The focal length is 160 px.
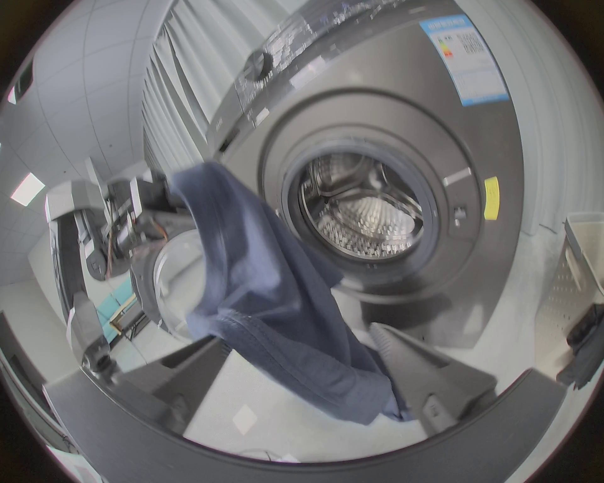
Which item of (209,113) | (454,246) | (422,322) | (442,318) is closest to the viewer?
(454,246)

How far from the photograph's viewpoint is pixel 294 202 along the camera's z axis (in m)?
0.395

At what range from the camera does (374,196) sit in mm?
538

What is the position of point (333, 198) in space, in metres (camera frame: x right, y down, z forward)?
(0.125, -0.171, 0.646)

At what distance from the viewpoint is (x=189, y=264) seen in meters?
0.348

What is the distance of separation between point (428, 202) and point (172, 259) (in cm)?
51.4

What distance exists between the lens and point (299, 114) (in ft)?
0.751

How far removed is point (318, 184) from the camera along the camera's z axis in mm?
638

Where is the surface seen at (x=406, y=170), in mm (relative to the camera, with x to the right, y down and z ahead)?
(142, -96, 191)

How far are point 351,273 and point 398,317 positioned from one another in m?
0.184

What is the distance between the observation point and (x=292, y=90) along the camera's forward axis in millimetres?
196

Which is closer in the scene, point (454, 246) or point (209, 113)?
point (454, 246)

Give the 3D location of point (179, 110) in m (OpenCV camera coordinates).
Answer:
(-1.068, -1.131, 0.961)

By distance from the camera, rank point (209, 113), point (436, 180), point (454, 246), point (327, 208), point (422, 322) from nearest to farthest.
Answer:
point (436, 180)
point (454, 246)
point (422, 322)
point (327, 208)
point (209, 113)

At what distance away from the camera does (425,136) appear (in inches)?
6.00

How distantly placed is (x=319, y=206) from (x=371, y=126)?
0.444 m

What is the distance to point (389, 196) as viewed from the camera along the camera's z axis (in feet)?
1.644

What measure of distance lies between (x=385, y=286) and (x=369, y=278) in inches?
1.63

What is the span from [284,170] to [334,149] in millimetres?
125

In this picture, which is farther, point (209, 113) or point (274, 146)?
point (209, 113)

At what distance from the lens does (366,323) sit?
0.489 metres

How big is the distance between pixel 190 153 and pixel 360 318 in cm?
177.5
